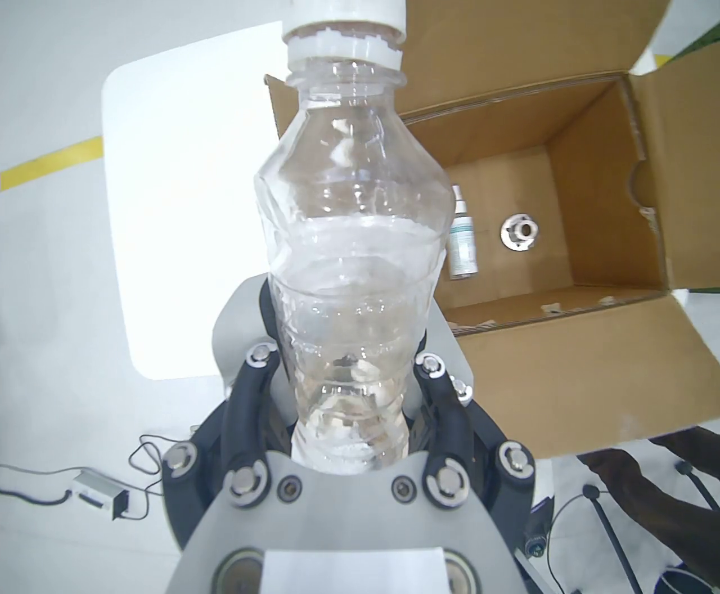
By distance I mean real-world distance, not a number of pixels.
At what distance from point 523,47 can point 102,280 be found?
1.478 meters

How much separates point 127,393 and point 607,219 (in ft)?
5.143

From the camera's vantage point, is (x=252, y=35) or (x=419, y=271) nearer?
(x=419, y=271)

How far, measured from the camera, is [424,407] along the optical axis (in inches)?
3.48

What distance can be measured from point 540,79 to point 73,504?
2100mm

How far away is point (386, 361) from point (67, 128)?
1.780m

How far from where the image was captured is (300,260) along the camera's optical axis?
0.083 m

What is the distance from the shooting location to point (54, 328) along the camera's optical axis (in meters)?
1.088

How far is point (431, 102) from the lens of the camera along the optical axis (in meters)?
0.262

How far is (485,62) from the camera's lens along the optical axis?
0.785ft

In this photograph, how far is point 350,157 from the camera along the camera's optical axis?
0.074 metres

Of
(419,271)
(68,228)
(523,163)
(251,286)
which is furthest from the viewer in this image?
(68,228)

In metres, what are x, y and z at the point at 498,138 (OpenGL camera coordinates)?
(0.207, 0.224, -0.362)

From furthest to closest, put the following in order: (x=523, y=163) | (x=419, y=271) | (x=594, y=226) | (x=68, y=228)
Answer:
(x=68, y=228)
(x=523, y=163)
(x=594, y=226)
(x=419, y=271)

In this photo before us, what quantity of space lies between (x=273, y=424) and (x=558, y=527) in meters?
1.614

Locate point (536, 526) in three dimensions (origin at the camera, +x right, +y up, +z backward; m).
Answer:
(0.525, -0.639, -0.699)

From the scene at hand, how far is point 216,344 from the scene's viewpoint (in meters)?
0.100

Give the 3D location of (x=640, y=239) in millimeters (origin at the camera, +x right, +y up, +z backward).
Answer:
(335, 70, -286)

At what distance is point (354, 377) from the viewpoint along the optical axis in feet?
0.315

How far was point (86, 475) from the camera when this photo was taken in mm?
1100

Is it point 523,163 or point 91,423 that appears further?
point 91,423

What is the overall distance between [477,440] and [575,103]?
428mm
